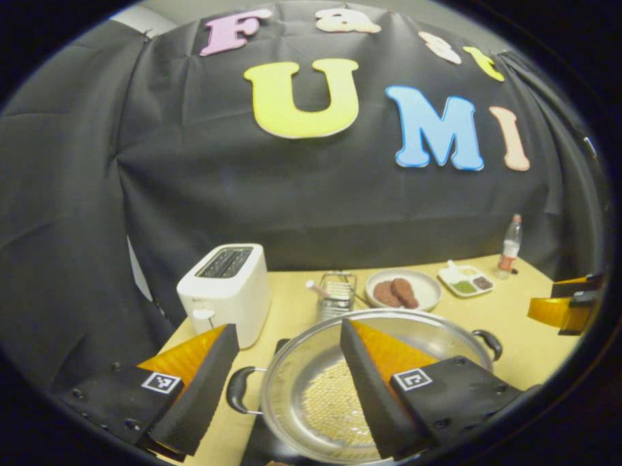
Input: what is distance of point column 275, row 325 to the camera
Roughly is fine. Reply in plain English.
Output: In this image, the depth of point column 275, row 325 is roughly 0.47 metres.
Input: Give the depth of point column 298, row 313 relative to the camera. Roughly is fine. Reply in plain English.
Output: The camera depth at point column 298, row 313 is 0.52 metres.
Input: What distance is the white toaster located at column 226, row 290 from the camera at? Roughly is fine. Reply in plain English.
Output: The camera's distance to the white toaster located at column 226, row 290 comes out to 0.33 metres.
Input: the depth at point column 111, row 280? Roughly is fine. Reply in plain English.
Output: The camera's distance to point column 111, row 280 comes out to 0.46 metres.
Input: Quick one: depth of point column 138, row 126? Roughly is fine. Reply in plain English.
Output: The distance from the camera to point column 138, row 126 is 0.52 metres.
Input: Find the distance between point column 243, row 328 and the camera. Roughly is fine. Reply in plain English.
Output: The camera's distance to point column 243, row 328 comes out to 0.36 metres.
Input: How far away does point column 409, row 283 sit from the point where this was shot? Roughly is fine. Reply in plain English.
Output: The image puts point column 409, row 283 at a depth of 0.60 metres.
